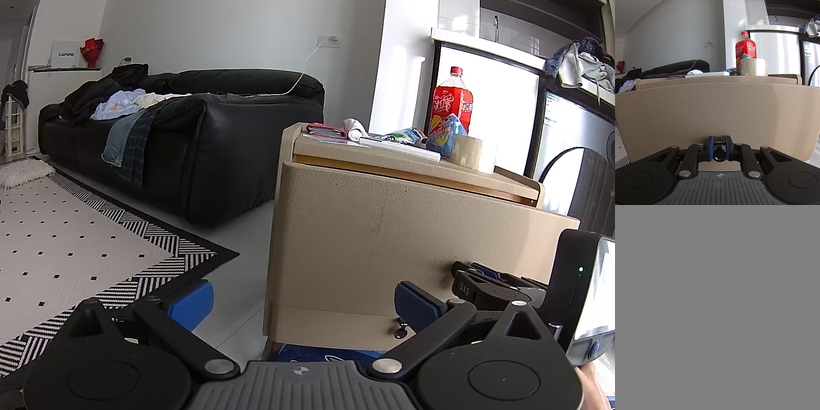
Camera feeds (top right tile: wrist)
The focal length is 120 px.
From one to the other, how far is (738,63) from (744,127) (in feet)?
1.330

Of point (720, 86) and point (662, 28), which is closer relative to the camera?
point (720, 86)

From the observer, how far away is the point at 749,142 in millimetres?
145

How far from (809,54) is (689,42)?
1825 mm

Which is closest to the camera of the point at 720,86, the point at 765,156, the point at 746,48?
the point at 765,156

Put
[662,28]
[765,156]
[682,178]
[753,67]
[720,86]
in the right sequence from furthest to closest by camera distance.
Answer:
1. [662,28]
2. [753,67]
3. [720,86]
4. [765,156]
5. [682,178]

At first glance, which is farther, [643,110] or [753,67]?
[753,67]

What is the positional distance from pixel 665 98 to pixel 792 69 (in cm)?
103.7

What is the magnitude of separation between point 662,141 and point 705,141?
2.57 inches

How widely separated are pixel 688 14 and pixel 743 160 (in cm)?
244.7

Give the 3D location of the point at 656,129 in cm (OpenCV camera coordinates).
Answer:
(-8.7, 3.7, 14.7)

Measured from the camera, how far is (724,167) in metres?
0.158

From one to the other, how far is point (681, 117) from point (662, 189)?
108 mm

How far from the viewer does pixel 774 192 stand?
1.44 inches

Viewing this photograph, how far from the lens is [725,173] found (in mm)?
54

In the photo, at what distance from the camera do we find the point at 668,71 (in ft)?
5.632

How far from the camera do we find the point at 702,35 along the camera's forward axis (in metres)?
1.728

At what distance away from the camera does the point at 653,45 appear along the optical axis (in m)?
2.217

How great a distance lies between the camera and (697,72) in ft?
1.532

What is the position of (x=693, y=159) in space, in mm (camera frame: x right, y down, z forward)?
(-16, 38, 71)

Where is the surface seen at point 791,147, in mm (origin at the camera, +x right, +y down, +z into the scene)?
(116, 69, 146)

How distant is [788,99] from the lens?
5.21 inches
